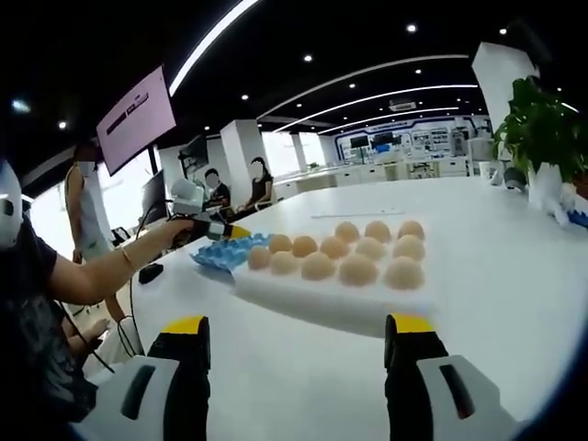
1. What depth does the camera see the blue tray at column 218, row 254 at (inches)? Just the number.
16.1
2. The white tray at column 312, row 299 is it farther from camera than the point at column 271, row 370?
Yes.
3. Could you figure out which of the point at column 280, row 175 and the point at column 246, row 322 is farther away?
point at column 280, row 175
